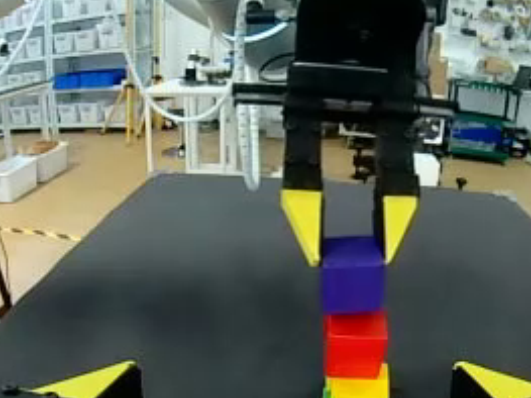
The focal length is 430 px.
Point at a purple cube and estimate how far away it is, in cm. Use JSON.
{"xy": [350, 259], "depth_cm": 21.0}
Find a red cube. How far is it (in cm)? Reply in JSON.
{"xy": [354, 336], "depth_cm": 20.8}
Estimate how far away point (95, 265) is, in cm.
46.5
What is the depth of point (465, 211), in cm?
68.6
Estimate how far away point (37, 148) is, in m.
2.935
